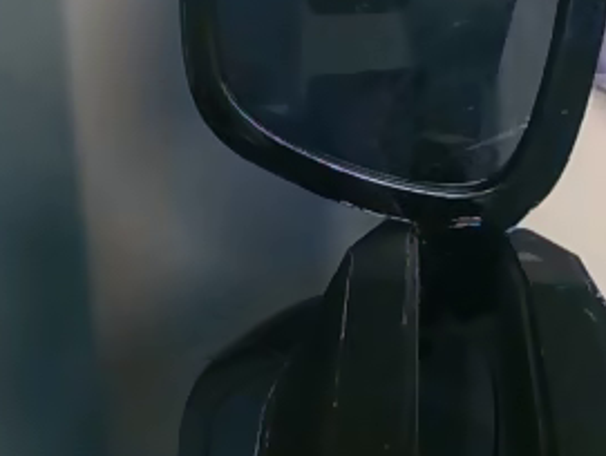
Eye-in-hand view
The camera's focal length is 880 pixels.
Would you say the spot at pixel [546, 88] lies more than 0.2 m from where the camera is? No.
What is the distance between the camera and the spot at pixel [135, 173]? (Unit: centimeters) 16.3 cm.
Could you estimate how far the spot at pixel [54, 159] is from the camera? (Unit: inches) 5.2 in.
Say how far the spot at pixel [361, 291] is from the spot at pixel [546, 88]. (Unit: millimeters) 35 mm.
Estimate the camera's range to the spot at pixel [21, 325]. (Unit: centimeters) 13.7 cm.
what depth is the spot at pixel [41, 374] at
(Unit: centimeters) 14.1 cm.
